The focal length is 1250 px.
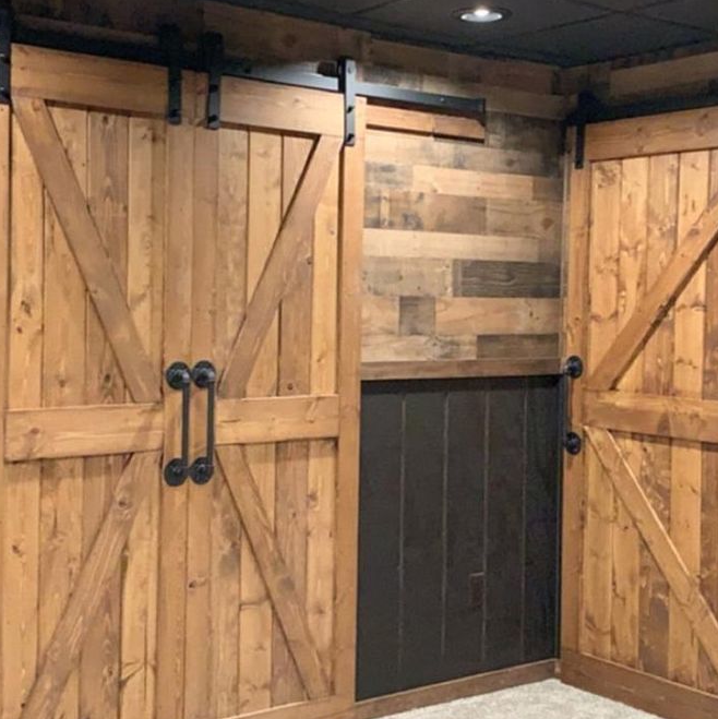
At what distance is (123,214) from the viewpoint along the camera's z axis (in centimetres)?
378

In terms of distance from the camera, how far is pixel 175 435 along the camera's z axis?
391 cm

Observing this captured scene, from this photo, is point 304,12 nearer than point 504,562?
Yes

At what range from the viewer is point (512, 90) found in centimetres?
474

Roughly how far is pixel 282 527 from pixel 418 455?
637mm

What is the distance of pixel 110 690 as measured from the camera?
3835 millimetres

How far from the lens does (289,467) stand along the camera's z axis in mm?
4177

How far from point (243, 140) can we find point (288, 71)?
28cm

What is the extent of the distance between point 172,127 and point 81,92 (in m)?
0.32

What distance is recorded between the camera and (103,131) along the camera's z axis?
12.2 ft

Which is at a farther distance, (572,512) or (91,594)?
(572,512)

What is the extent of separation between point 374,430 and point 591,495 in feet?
3.26

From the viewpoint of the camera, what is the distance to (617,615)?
4.76 meters

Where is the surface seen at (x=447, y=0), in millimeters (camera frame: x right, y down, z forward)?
(279, -1125, 3924)

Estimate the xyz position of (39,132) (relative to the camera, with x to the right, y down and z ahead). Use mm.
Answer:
(-913, -650, 3592)

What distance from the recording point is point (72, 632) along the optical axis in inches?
147

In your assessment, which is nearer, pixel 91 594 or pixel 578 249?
pixel 91 594

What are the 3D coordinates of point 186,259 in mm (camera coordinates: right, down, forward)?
(-537, -312, 3895)

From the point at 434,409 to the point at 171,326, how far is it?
114 cm

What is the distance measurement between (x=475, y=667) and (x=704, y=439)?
1.23 meters

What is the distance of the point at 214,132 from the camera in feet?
12.9
